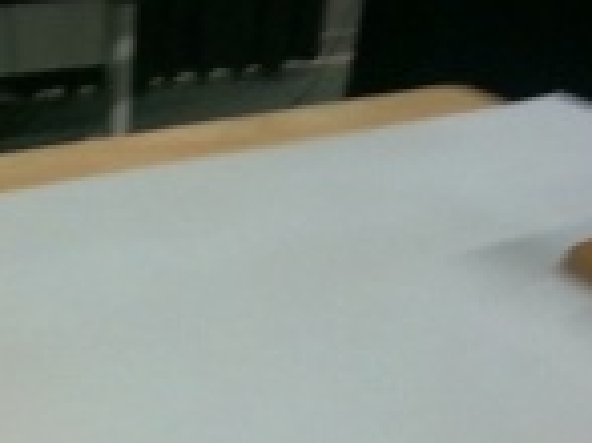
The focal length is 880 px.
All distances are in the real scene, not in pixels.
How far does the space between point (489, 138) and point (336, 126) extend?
11.1cm

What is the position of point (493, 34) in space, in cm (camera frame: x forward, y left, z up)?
(147.8, -29.2, 28.6)

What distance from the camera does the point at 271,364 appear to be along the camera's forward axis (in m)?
0.370

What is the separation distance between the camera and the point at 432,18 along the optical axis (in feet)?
5.154

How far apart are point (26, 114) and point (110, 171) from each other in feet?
5.976

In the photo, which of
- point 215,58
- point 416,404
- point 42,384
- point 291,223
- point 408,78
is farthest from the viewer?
point 215,58

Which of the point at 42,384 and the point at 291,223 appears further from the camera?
the point at 291,223

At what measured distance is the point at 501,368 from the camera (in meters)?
0.394

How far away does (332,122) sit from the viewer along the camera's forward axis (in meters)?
0.704

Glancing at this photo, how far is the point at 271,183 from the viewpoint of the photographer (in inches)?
21.24

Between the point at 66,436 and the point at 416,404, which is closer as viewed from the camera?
the point at 66,436

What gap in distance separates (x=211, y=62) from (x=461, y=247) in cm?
224.2

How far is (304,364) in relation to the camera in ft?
1.226

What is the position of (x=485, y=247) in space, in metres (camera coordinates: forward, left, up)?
(0.499, -0.097, -0.015)

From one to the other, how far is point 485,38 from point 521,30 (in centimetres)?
7.0

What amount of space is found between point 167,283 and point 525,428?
0.166 metres

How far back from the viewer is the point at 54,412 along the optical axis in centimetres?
31.6

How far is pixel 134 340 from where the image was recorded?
0.367 meters

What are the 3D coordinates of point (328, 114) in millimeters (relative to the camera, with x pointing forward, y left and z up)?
(722, -22, 83)

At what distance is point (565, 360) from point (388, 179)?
0.190 m

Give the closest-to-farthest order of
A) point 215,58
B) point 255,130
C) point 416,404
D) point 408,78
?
point 416,404
point 255,130
point 408,78
point 215,58

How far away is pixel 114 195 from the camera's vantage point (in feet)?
1.623

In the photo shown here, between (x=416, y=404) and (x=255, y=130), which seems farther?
(x=255, y=130)
